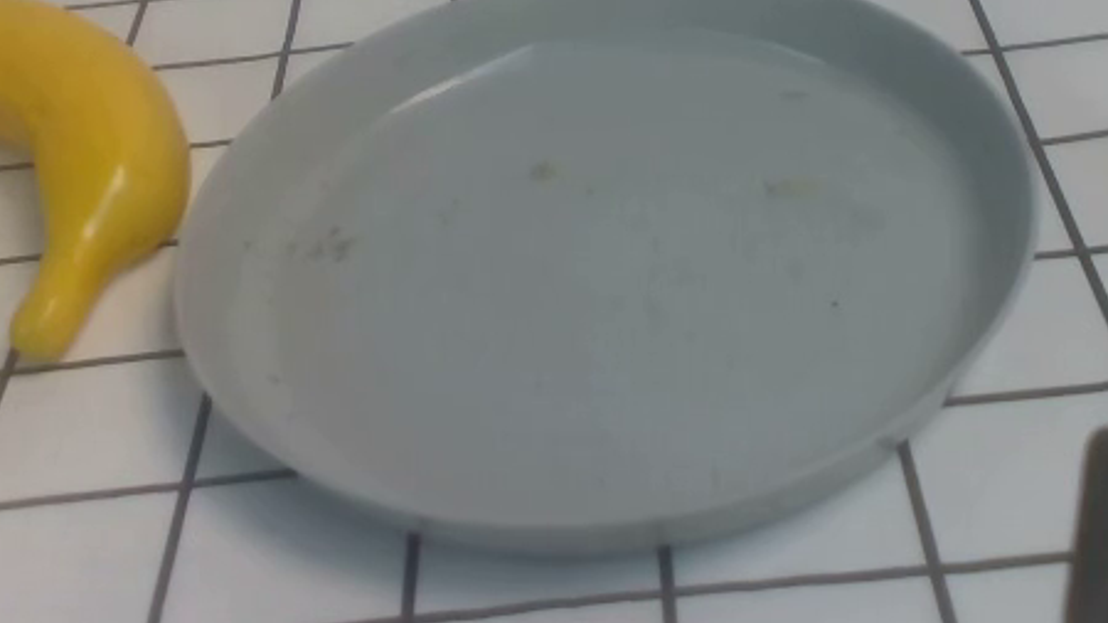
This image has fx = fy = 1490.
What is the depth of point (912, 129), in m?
0.36
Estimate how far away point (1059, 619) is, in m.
0.26
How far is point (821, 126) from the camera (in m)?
0.37
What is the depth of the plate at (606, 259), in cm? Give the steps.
Physical size ~ 18.4 cm
Opposite edges: (178, 322), (1033, 199)
Apparent size = sqrt((1033 - 178)**2 + (322 - 199)**2) = 864 px
Depth = focal length * physical size / apparent size = 1490 * 18.4 / 864 = 31.7 cm
